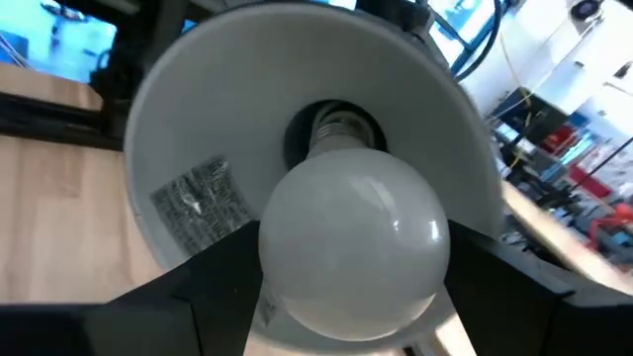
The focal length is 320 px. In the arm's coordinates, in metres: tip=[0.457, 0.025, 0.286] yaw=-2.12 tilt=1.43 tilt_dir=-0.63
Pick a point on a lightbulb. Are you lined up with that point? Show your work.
Lightbulb: at (348, 245)
Spot straight below the gripper: (353, 234)
Gap right in the picture ~ -0.012 m
Gap up in the picture ~ -0.025 m
Picture right, in the arm's axes = (cos(yaw), sin(yaw)) = (cos(-2.12), sin(-2.12)) = (-0.522, -0.853)
Picture up, in the arm's axes = (-sin(yaw), cos(yaw)) = (0.853, -0.522)
Move = gap right * picture right + gap up * picture up = -0.012 * (-0.522, -0.853) + (-0.025) * (0.853, -0.522) = (-0.015, 0.023) m
Target = tip + move = (0.457, 0.025) + (-0.015, 0.023) = (0.442, 0.048) m
Distance to move = sqrt((-0.015)**2 + 0.023**2) = 0.027 m
Lined up (within 0.02 m)? 0.027 >= 0.02, so no
